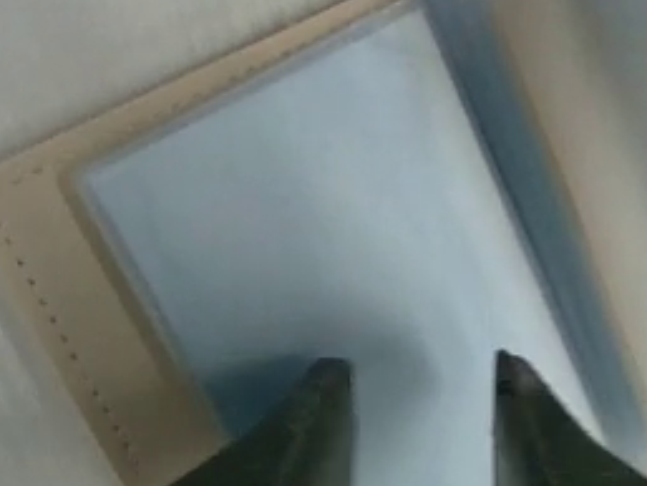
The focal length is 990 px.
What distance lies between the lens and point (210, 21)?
14.9cm

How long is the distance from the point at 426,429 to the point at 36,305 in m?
0.066

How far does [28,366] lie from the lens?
0.141 meters

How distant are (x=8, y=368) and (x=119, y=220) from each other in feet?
0.084

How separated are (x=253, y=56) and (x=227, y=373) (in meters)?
0.048

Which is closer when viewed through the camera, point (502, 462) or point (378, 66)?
point (502, 462)

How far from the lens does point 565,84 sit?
0.169 m

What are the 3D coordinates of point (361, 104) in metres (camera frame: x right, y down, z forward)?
(0.006, -0.022, 0.157)

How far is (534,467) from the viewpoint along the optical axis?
9.7cm

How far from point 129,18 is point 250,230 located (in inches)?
1.39

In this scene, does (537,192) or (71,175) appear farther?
(537,192)

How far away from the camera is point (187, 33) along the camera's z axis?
0.147 meters

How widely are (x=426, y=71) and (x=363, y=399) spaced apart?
0.179 feet

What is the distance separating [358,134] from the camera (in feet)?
0.516

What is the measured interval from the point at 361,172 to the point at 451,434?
0.156ft

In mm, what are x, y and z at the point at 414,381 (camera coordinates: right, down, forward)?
(15, 23, 163)

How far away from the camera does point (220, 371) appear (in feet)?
0.495

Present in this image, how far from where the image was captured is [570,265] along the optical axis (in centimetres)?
17.0

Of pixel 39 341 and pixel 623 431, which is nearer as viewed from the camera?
pixel 39 341

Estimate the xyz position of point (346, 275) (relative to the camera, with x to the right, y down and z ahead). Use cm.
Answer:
(0.4, 0.5, 15.8)

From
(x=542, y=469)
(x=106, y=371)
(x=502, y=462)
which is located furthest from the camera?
(x=106, y=371)

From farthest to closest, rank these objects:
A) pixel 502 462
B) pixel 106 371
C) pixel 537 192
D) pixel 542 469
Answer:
pixel 537 192, pixel 106 371, pixel 502 462, pixel 542 469

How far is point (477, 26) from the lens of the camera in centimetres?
16.4
